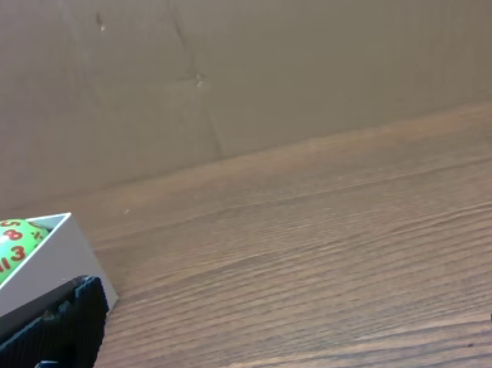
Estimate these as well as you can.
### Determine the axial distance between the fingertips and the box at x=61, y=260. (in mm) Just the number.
196

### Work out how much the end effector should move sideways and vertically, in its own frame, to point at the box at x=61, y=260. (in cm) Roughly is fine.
19 to the left, then 15 down

